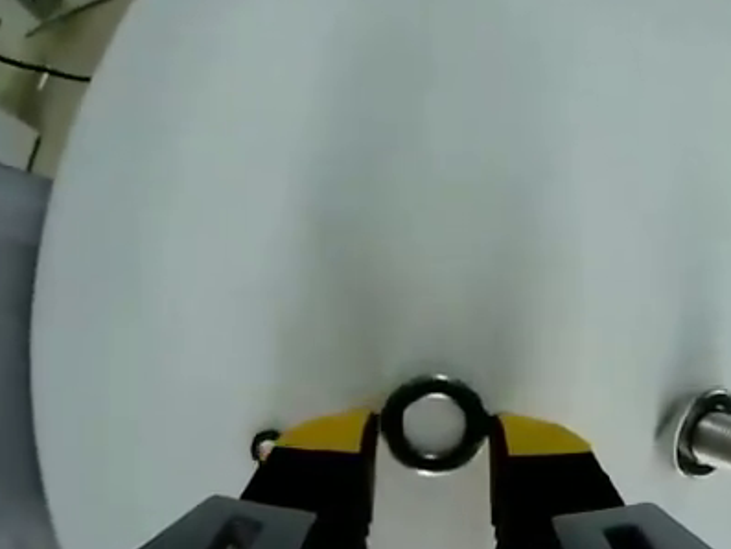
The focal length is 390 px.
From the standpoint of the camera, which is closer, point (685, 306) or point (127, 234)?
point (685, 306)

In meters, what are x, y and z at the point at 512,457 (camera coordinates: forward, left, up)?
(0.080, -0.033, -0.044)

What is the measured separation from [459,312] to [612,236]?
64mm

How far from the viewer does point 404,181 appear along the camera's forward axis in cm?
13.7

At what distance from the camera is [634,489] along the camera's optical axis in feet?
0.35

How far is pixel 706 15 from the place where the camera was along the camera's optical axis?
12.4 centimetres

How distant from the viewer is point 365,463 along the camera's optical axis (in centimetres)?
8.1

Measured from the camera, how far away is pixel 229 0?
0.17 metres

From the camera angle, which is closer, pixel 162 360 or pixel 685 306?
pixel 685 306

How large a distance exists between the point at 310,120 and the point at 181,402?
0.12 m

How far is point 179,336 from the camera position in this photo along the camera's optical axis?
144 mm

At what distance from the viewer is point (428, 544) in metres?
0.12

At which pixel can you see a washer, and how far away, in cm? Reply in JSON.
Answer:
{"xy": [391, 424], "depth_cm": 12.5}

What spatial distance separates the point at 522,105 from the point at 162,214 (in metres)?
0.16

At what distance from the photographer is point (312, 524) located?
0.06 meters

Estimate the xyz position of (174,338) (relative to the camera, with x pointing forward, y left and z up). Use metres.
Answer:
(0.144, 0.078, -0.026)

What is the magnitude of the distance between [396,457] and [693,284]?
0.431 ft
